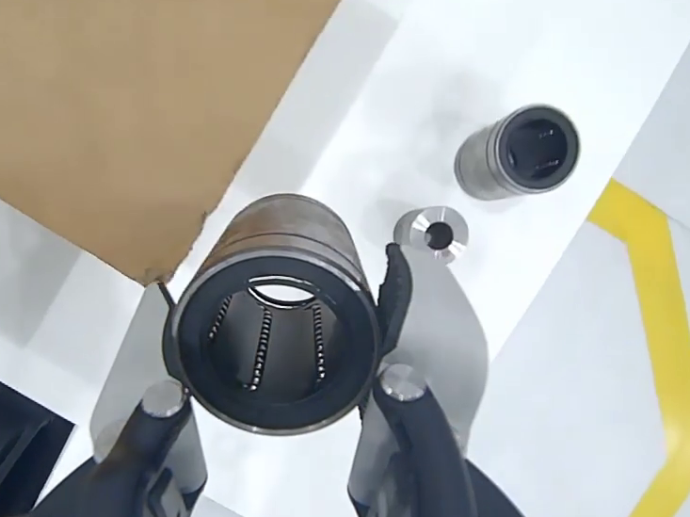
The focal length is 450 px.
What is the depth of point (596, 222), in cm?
92.1
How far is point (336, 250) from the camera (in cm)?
10.8
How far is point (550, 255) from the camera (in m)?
0.33
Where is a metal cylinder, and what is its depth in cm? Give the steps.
Location: (529, 150)
Opposite edges: (508, 116), (524, 193)
Apparent span = sqrt((524 - 508)^2 + (193 - 116)^2) = 79 px
Actual span ≈ 4.6 cm
Depth = focal length * actual span / apparent span = 450 * 4.6 / 79 = 26.2 cm
